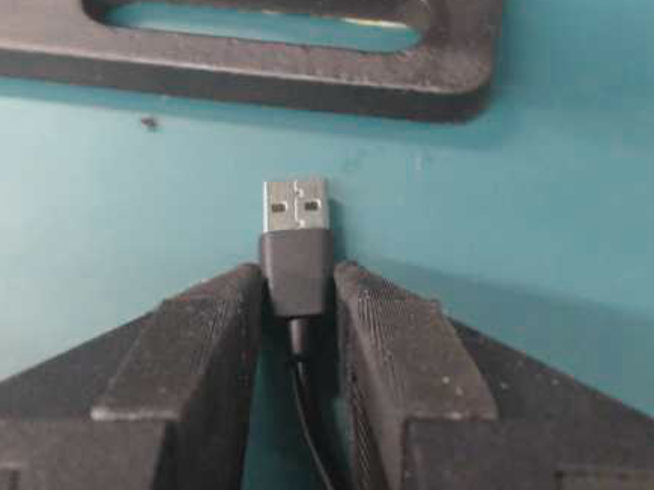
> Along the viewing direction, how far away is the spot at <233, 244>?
17.4 cm
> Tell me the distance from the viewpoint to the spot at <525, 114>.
19.7 cm
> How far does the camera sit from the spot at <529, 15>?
21.5 cm
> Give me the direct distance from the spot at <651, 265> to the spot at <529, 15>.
6.5 cm
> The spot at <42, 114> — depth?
18.8 cm
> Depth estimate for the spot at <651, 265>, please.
18.1 cm
